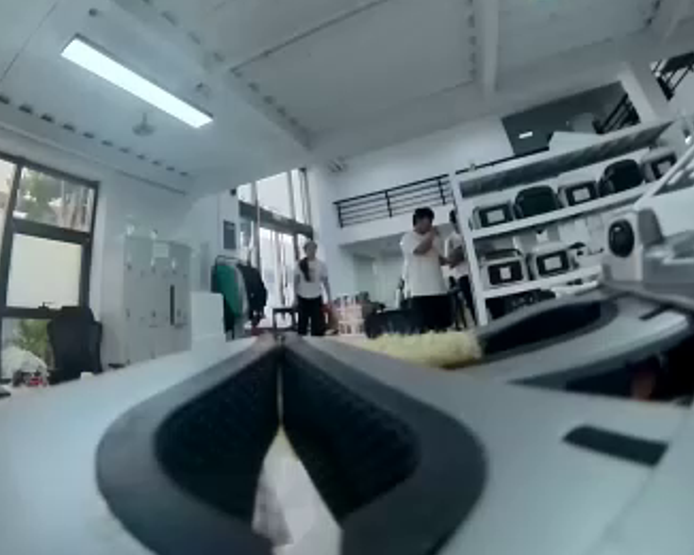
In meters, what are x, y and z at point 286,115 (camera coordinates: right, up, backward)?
(-0.544, 1.514, -2.721)

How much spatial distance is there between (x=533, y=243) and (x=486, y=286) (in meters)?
0.46

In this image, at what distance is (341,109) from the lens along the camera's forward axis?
2809 mm

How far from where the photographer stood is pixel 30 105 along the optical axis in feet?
5.41

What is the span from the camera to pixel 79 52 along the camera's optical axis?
103.0 cm

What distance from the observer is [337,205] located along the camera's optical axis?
5.09m

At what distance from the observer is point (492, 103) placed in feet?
8.65

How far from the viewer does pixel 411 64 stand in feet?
7.55

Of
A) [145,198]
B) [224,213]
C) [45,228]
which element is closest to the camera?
[45,228]

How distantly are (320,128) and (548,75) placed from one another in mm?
2308

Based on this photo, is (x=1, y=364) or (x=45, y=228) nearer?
(x=1, y=364)

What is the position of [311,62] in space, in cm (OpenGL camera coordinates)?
(-21.5, 160.6, -204.8)

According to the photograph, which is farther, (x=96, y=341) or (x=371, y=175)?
(x=371, y=175)

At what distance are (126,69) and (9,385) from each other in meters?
2.81

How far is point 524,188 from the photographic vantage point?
89.04 inches

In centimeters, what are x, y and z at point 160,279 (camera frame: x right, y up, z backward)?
(-183.9, -10.5, -293.6)

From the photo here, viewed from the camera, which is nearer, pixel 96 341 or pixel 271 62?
pixel 271 62

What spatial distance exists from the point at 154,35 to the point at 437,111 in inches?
100.81

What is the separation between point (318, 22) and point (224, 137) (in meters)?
1.73

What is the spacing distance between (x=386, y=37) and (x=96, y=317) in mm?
3612

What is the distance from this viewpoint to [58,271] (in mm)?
2480

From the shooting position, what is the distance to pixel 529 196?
2243 mm

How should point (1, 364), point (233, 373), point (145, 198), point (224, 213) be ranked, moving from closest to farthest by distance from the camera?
point (233, 373) < point (1, 364) < point (145, 198) < point (224, 213)
